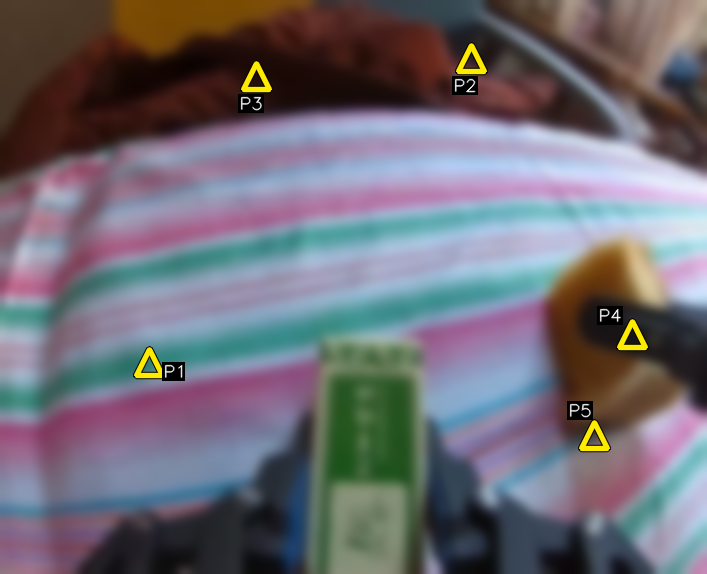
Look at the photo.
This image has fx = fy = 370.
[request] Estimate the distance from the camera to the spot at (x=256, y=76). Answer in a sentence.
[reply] The depth of the spot at (x=256, y=76) is 282 mm.
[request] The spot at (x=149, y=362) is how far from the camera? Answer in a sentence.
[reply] The spot at (x=149, y=362) sits 125 mm from the camera.
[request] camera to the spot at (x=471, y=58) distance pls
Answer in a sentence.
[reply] The image puts the spot at (x=471, y=58) at a depth of 708 mm.
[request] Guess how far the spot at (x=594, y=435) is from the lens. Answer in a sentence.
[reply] The range from the camera to the spot at (x=594, y=435) is 129 mm.
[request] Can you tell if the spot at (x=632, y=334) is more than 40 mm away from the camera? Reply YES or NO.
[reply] YES
